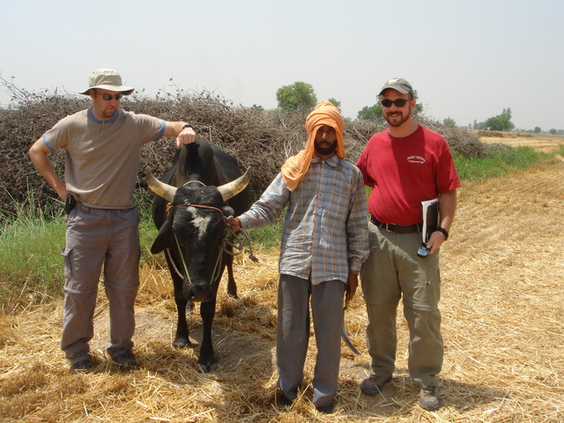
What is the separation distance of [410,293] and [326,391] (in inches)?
35.7

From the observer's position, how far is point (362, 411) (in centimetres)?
339

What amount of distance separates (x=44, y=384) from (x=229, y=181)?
2841 millimetres

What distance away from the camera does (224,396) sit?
3.61 m

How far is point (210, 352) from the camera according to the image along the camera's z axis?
4.17 meters

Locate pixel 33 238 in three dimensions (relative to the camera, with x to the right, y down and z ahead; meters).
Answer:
(-3.15, 0.34, 5.98)

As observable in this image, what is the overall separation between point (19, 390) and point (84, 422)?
0.71 metres

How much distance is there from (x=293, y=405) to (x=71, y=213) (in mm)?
2320

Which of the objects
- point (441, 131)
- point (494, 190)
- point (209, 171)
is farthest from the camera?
point (441, 131)

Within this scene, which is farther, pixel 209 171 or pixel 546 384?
pixel 209 171

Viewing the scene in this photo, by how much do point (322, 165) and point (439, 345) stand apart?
152 centimetres

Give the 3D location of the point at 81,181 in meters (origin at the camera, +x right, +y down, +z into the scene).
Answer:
(-1.64, -0.25, 3.85)

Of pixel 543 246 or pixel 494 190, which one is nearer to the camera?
pixel 543 246

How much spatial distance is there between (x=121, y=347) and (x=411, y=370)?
2.44 metres

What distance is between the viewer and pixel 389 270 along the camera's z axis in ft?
11.2

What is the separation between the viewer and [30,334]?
4688 mm

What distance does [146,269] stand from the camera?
6102 mm

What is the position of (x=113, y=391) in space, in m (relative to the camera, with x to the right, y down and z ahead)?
(-1.30, 1.39, 3.64)

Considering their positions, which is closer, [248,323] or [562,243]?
[248,323]

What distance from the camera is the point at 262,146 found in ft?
32.1

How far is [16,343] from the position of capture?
4.46m

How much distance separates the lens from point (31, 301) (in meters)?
5.32

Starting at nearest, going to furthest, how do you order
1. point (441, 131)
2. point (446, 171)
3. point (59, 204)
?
point (446, 171) < point (59, 204) < point (441, 131)
